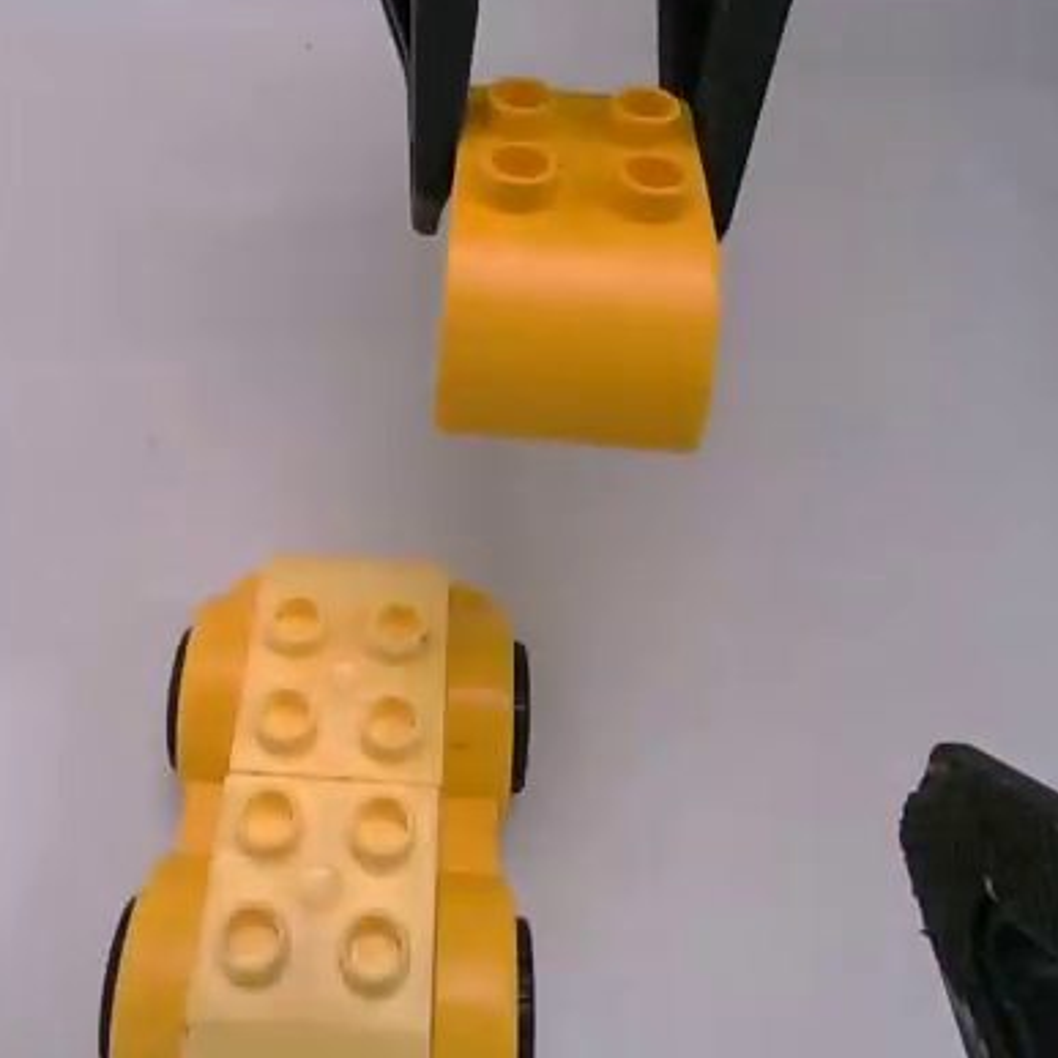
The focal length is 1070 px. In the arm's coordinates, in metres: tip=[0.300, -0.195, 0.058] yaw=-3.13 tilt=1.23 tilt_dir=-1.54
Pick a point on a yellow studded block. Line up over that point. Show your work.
Yellow studded block: at (583, 252)
Where the gripper would land: (421, 995)
Error right in the picture ≈ 0.024 m
Error up in the picture ≈ 0.056 m
Picture right, in the arm's axes = (cos(yaw), sin(yaw)) = (cos(-3.13), sin(-3.13)) = (-1.000, -0.012)
Picture up, in the arm's axes = (-sin(yaw), cos(yaw)) = (0.012, -1.000)
Move = error right × picture right + error up × picture up = 0.024 × (-1.000, -0.012) + 0.056 × (0.012, -1.000) = (-0.023, -0.056) m
New position = tip + move = (0.300, -0.195) + (-0.023, -0.056) = (0.277, -0.251) m
Distance to move = √((-0.023)² + (-0.056)²) = 0.061 m
Already lined up (within 0.02 m)? 0.061 ≥ 0.02, so no
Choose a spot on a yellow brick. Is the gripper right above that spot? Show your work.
Yellow brick: at (315, 939)
Where the gripper would land: (421, 995)
Error right in the picture ≈ -0.014 m
Error up in the picture ≈ 0.006 m
Picture right, in the arm's axes = (cos(yaw), sin(yaw)) = (cos(-3.13), sin(-3.13)) = (-1.000, -0.012)
Picture up, in the arm's axes = (-sin(yaw), cos(yaw)) = (0.012, -1.000)
Move = error right × picture right + error up × picture up = -0.014 × (-1.000, -0.012) + 0.006 × (0.012, -1.000) = (0.014, -0.006) m
New position = tip + move = (0.300, -0.195) + (0.014, -0.006) = (0.314, -0.201) m
Distance to move = √(0.014² + (-0.006)²) = 0.015 m
Lined up (within 0.02 m)? 0.015 < 0.02, so yes
